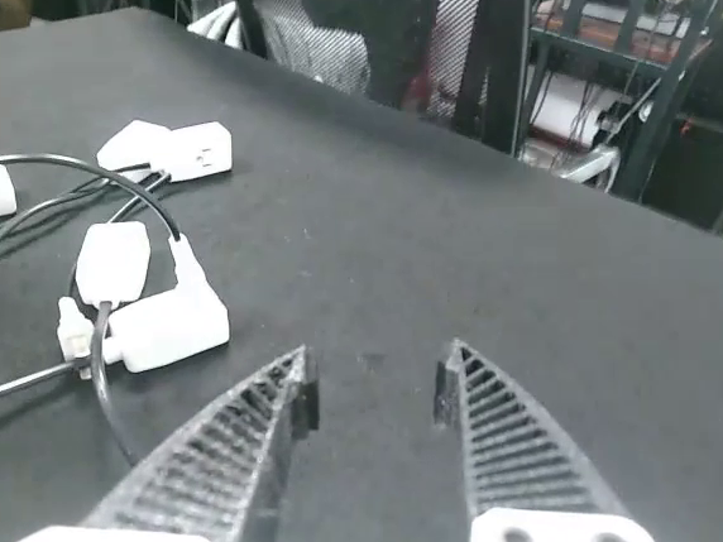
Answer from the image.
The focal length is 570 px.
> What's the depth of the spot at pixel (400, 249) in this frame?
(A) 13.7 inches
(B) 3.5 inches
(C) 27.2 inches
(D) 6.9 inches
A
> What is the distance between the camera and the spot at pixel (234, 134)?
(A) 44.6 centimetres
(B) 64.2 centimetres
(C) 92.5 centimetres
A
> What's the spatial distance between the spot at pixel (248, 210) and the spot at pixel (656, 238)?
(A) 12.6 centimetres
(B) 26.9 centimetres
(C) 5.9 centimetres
B
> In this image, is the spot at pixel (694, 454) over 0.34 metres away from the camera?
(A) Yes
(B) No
B
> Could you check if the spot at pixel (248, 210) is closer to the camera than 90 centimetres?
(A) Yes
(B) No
A
